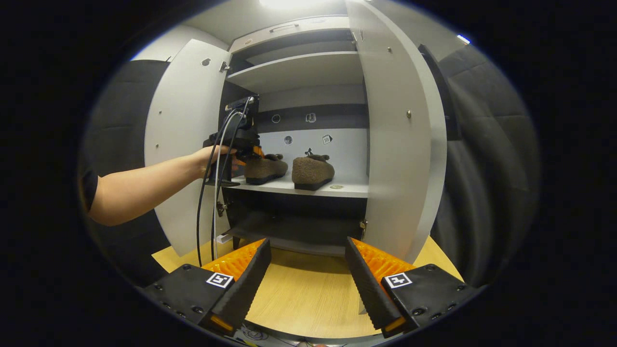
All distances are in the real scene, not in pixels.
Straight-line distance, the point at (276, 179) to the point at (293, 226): 207 mm.
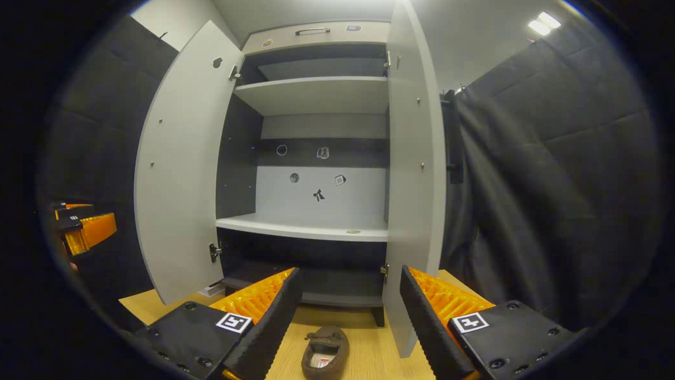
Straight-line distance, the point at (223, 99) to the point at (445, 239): 1308 mm.
